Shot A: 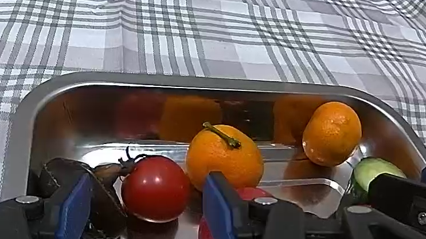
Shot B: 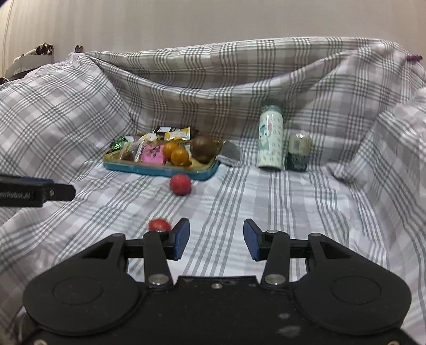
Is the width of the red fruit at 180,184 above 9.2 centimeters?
nope
